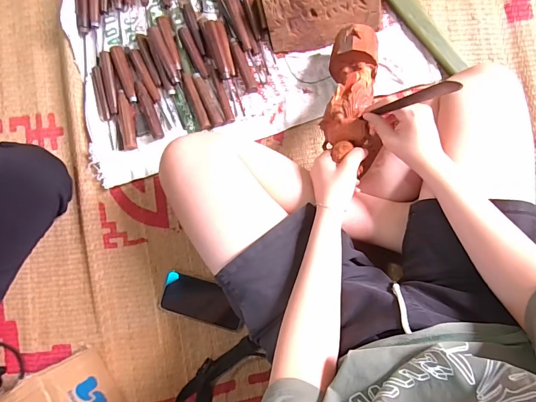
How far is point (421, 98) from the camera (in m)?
0.399
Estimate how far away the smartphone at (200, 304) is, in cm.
64.2
